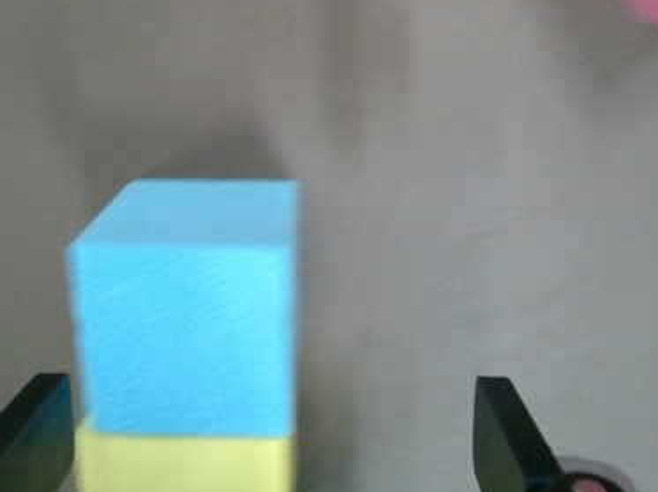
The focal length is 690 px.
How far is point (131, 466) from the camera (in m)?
0.189
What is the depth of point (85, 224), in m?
0.246
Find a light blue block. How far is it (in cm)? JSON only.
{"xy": [182, 274], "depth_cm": 17.7}
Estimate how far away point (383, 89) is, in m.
0.231
